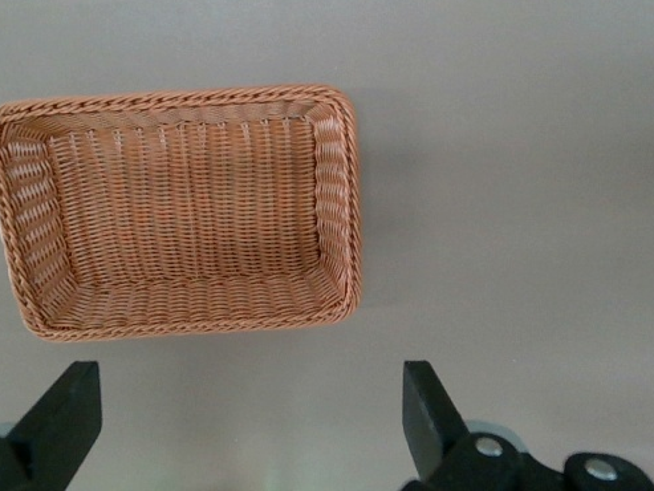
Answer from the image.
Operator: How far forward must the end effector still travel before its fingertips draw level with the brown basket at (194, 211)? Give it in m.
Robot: 0.39
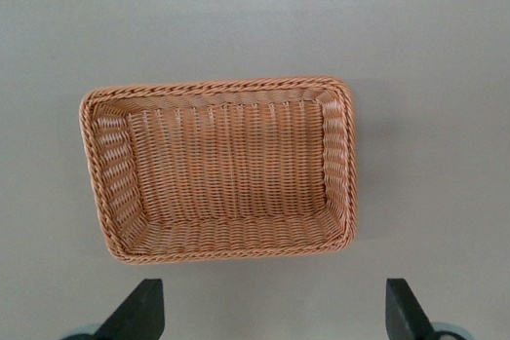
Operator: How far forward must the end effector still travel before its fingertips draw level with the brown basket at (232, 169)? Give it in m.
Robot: 0.39
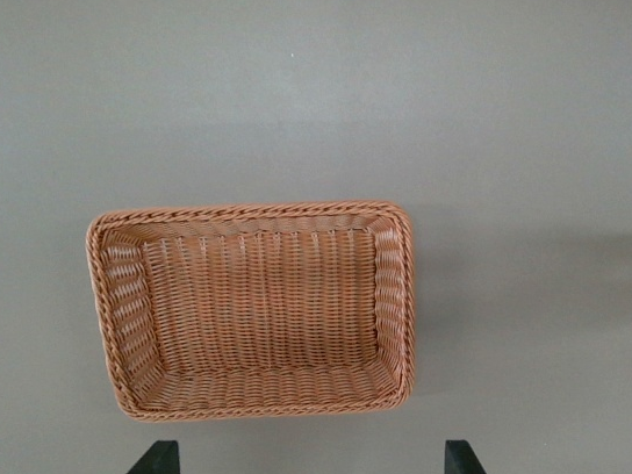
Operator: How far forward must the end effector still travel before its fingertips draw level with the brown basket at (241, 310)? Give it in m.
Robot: 0.39
